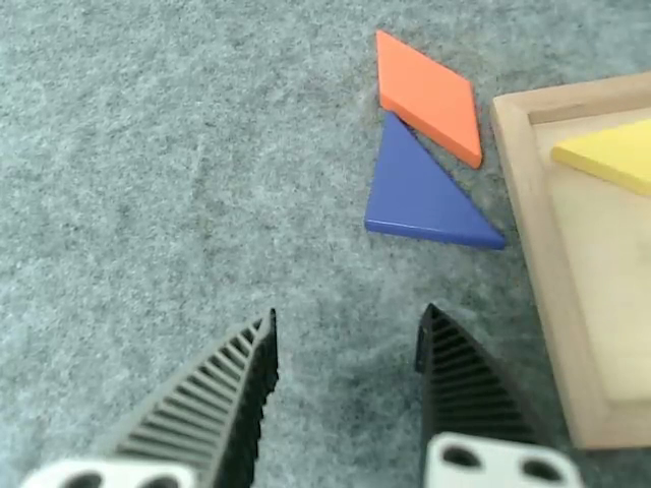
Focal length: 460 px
nearer the camera, the point at column 480, row 312 or the point at column 338, row 61: The point at column 480, row 312
3D distance between the point at column 480, row 312 and the point at column 539, row 365: 24 mm
distance from the point at column 624, row 19 to the point at column 394, row 106: 102 mm
measured depth of the point at column 394, row 106: 178 mm
depth separation the point at column 631, row 326 to the point at column 624, row 19: 42 mm
depth at the point at column 645, row 453: 134 mm
the point at column 539, row 365 observed depth: 147 mm
